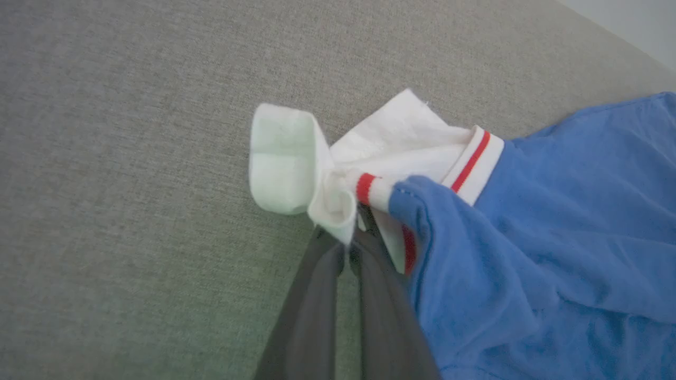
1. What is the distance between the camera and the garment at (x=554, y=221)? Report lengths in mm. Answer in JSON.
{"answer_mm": 148}
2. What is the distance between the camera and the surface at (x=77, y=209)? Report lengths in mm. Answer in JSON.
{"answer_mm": 100}
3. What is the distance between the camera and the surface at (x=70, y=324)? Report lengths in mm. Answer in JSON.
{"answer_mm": 91}
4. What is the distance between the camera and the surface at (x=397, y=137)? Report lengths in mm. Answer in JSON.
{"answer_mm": 138}
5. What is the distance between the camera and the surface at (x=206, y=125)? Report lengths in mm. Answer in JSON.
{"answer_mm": 121}
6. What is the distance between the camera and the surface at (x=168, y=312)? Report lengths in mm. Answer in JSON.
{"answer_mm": 100}
